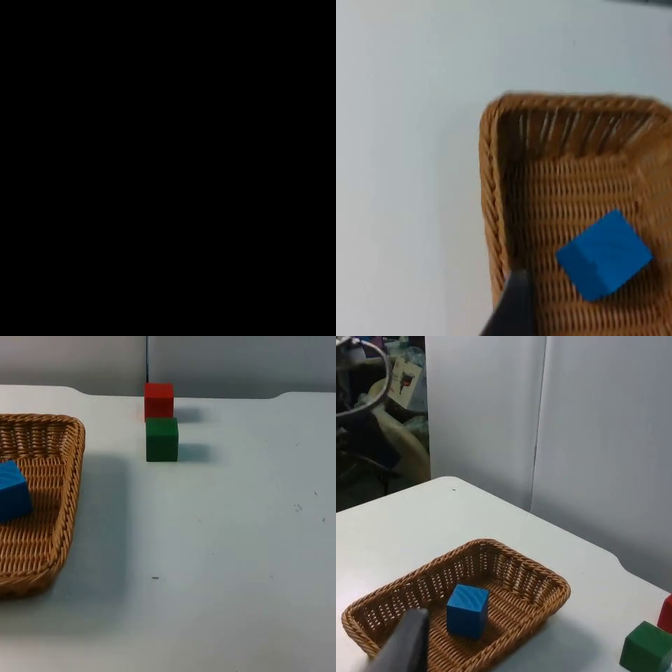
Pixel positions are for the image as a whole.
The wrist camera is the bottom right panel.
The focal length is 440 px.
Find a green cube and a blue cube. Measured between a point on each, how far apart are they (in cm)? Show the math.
Green cube: pixel (647, 651), depth ≈ 55.9 cm
Blue cube: pixel (466, 610), depth ≈ 60.4 cm
Difference in the image plane ≈ 22.8 cm
Depth difference = 60.4 - 55.9 = 4.5 cm
Straight-line distance = sqrt(difference in the image plane^2 + depth difference^2) = sqrt(22.8^2 + 4.5^2) = 23.2 cm
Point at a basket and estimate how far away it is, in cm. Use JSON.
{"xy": [549, 586], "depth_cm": 66.5}
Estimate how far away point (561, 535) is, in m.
0.892
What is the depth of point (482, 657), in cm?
52.9
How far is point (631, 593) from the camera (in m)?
0.734
